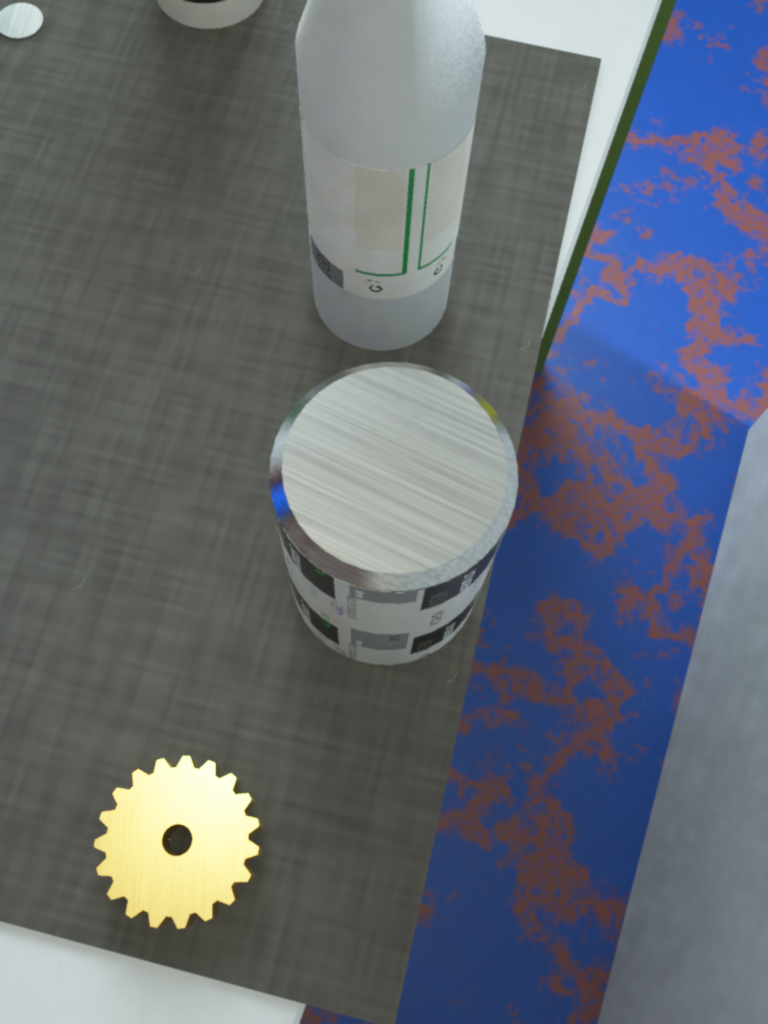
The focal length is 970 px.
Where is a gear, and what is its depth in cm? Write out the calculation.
Pixel: (152, 855)
Edges: (124, 789), (236, 901)
Size in the image = sqrt((236 - 124)^2 + (901 - 789)^2) = 158 px
Actual size: about 5.5 cm
Distance from the camera = focal length * actual size / size in the image = 970 * 5.5 / 158 = 33.8 cm
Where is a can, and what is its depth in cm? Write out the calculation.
Pixel: (390, 507)
Edges: (270, 461), (493, 556)
Size in the image = sqrt((493 - 270)^2 + (556 - 461)^2) = 242 px
Actual size: about 7.1 cm
Distance from the camera = focal length * actual size / size in the image = 970 * 7.1 / 242 = 28.5 cm
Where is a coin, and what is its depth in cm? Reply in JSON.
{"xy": [20, 21], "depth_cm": 48.2}
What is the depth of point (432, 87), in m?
0.289
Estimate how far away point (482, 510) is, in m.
0.279
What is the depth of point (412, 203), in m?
0.333
